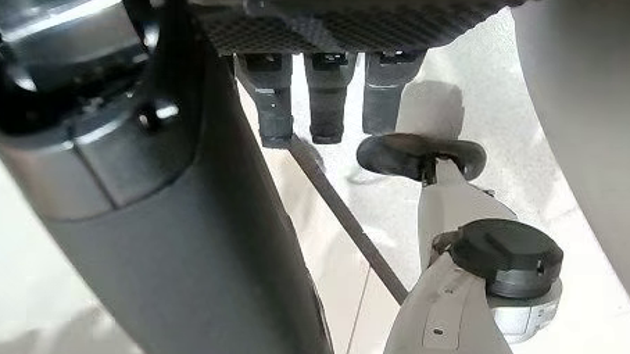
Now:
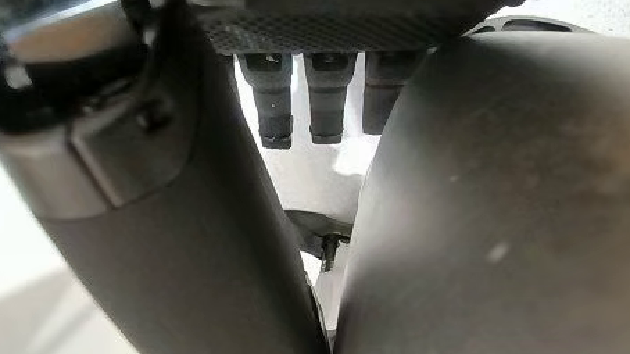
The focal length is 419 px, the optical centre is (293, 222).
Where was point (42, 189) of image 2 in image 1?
on the gripper
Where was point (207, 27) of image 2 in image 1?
on the gripper
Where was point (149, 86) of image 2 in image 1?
on the gripper
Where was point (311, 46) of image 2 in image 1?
on the gripper
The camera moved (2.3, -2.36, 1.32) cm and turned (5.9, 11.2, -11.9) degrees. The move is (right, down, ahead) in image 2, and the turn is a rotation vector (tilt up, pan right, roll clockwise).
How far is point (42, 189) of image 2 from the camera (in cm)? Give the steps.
Match in image 1: it moves with the camera, so can't triangulate
Depth by eye ≈ 5.2 cm
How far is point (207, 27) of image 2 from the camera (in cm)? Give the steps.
Match in image 1: it moves with the camera, so can't triangulate
Depth by eye ≈ 7.1 cm
